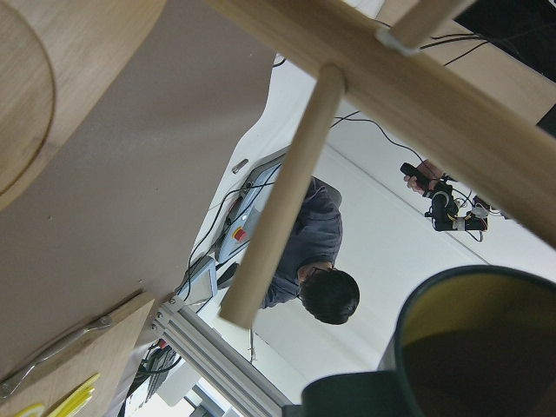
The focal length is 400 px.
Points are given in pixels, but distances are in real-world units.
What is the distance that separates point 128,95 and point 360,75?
17.5 centimetres

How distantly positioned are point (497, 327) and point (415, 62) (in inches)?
3.76

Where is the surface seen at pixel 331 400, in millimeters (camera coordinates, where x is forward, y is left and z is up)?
(109, -14, -51)

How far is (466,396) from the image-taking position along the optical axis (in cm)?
16.1

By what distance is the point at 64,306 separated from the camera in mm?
355

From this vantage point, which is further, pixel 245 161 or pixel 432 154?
pixel 245 161

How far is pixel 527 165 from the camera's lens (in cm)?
10.7

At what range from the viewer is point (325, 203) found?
157.4 centimetres

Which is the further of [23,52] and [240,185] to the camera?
[240,185]

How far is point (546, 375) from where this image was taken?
0.139 m

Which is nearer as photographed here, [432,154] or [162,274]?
[432,154]

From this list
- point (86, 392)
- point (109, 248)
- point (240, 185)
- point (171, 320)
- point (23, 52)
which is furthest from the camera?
point (240, 185)

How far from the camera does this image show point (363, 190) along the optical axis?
2.426 meters

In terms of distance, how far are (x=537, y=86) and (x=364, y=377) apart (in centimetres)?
88.0

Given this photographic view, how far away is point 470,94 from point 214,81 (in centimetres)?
23.6

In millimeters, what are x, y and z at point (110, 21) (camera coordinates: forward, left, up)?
(192, 80, 90)

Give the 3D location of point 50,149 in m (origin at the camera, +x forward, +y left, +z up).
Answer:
(0.213, 0.120, 0.032)

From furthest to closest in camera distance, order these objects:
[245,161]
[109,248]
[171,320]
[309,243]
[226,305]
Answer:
[309,243] → [245,161] → [171,320] → [109,248] → [226,305]

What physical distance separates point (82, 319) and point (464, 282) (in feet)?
1.249

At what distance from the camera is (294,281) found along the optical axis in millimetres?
1639

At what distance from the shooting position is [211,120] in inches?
13.79

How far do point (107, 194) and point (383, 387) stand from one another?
25.2cm

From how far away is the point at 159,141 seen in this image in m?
0.307
